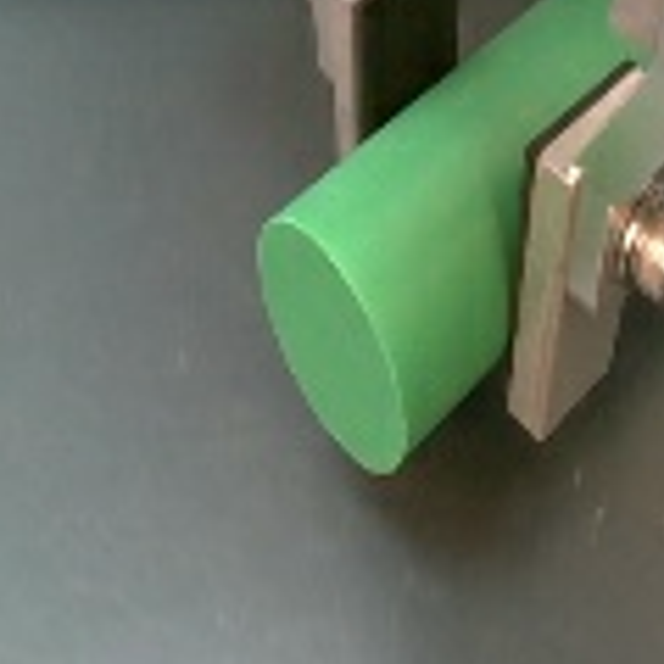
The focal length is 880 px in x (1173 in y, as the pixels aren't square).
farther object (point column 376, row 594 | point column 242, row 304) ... point column 242, row 304
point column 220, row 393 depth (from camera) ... 17.0 cm
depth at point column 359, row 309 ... 12.3 cm
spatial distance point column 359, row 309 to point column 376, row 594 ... 4.2 cm
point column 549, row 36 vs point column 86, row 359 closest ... point column 549, row 36
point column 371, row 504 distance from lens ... 15.4 cm
